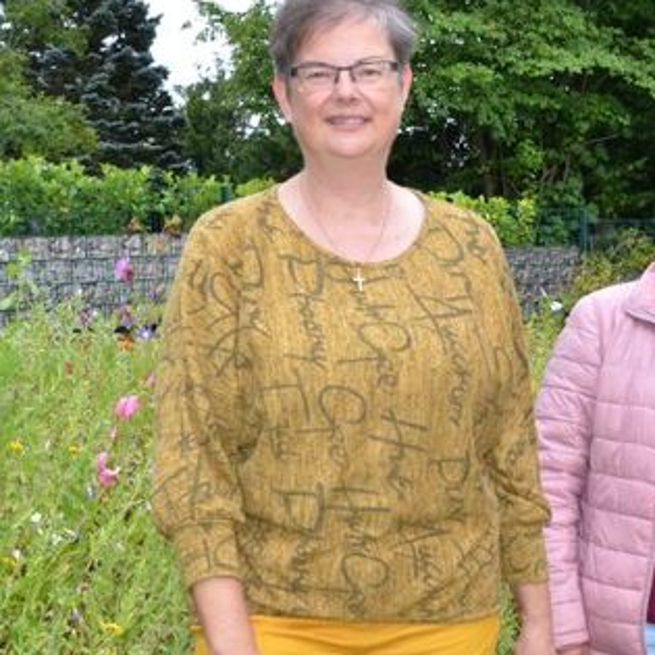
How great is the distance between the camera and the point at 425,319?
99.2 inches

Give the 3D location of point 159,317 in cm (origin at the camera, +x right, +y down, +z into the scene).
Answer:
(-85, -5, 745)

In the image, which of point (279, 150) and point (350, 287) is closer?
point (350, 287)

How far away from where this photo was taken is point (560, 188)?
25823mm

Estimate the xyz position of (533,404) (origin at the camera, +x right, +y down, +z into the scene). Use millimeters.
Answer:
(421, 158, 2993)

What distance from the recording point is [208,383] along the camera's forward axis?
8.06 ft

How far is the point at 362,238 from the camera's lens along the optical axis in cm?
256

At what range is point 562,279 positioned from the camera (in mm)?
21513

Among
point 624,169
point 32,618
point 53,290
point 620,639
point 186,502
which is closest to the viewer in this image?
point 186,502

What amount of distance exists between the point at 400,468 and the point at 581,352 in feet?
2.44

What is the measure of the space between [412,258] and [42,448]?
213 cm

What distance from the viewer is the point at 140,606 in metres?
3.81

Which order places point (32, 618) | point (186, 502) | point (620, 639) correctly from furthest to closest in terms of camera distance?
point (32, 618), point (620, 639), point (186, 502)

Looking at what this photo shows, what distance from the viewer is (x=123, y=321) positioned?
7.76 metres

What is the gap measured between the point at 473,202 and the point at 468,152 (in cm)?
607

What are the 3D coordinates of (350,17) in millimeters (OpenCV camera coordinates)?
(39, -528, 2528)

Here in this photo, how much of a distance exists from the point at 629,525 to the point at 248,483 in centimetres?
91

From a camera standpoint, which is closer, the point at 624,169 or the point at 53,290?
the point at 53,290

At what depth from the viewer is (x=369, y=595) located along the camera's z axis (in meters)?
2.49

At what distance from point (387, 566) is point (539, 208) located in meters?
23.0

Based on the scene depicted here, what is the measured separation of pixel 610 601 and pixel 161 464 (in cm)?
105

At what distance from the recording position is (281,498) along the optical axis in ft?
8.09

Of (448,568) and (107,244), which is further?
(107,244)
